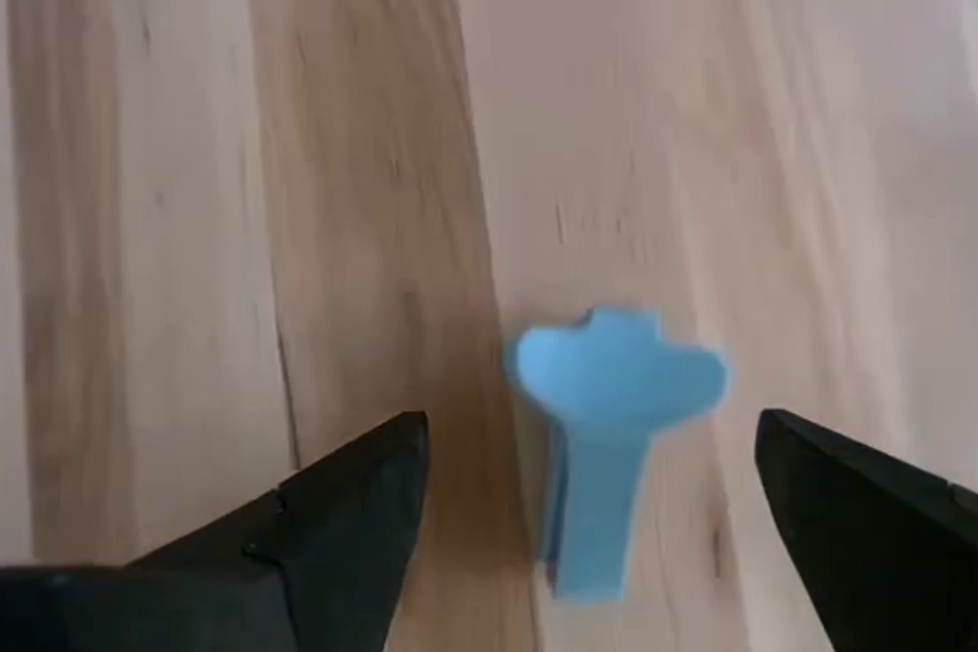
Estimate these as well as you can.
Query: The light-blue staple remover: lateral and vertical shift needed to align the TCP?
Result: 0.1 inches right, 0.4 inches up
